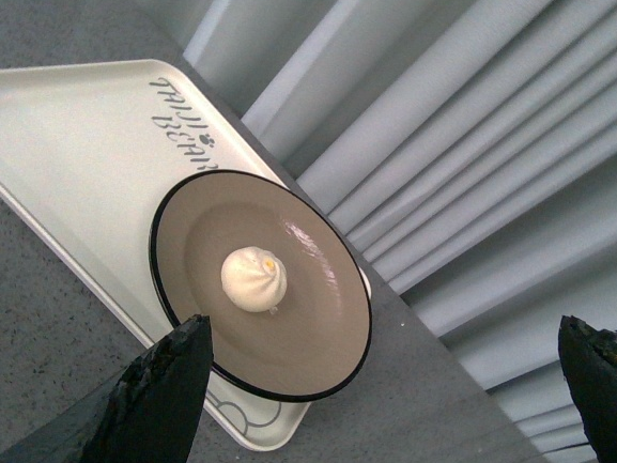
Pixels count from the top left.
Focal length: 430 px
Sliding the tray located at 86,142 over to the bun would move it in the image in this vertical direction: down.
The horizontal direction the tray located at 86,142 must move in the image to reach the bun is right.
In image terms, the vertical direction the plate located at 310,329 must move to reach the tray located at 86,142 is up.
Carrying the tray located at 86,142 to the plate located at 310,329 means a horizontal move to the right in the frame.
